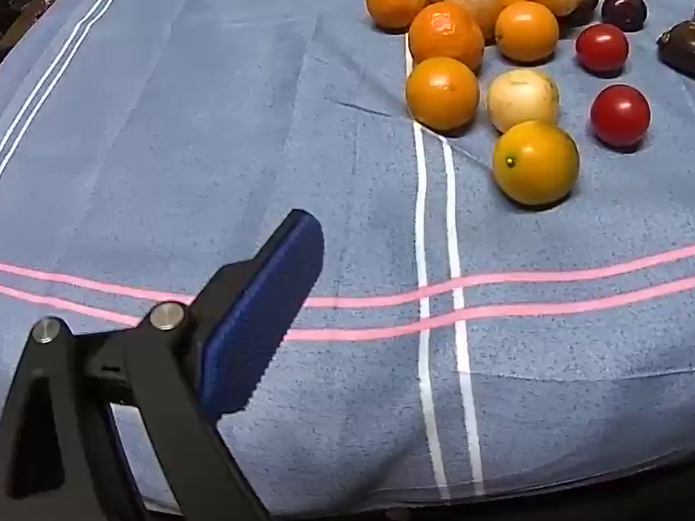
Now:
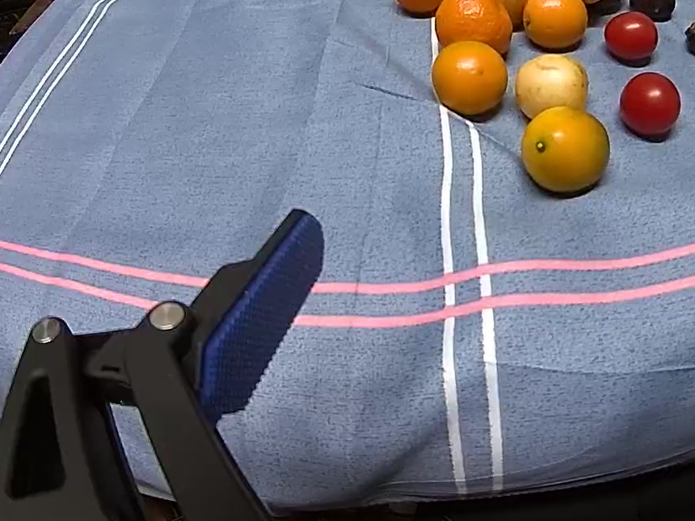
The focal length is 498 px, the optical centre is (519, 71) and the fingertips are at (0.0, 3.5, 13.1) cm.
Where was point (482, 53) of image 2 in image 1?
[454, 70]
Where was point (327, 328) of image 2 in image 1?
[309, 341]
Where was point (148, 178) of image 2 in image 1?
[133, 198]
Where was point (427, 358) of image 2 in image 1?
[404, 369]
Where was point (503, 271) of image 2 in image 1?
[475, 284]
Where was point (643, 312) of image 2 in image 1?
[614, 320]
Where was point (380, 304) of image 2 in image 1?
[359, 317]
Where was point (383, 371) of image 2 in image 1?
[364, 382]
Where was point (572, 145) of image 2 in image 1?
[542, 159]
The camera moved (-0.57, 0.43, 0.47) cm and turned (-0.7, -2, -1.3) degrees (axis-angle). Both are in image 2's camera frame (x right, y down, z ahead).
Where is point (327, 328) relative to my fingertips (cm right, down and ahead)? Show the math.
In image 1: (309, 341)
Lens distortion: too large to triangulate
Depth ≈ 14.7 cm
Right of the camera ≈ -6.7 cm
Down from the camera ≈ 9.0 cm
Offset = (right, down, depth) - fingertips = (-6.7, 9.0, 14.7) - (0.0, 3.5, 13.1) = (-6.7, 5.5, 1.6) cm
If I closed now, would that point be between the fingertips? no
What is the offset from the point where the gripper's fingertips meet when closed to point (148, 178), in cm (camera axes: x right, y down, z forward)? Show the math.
In image 1: (133, 198)
Lens distortion: too large to triangulate
Depth ≈ 19.8 cm
Right of the camera ≈ -19.0 cm
Down from the camera ≈ 5.5 cm
Offset = (right, down, depth) - fingertips = (-19.0, 5.5, 19.8) - (0.0, 3.5, 13.1) = (-19.0, 2.0, 6.7) cm
If I closed now, would that point be between the fingertips? no
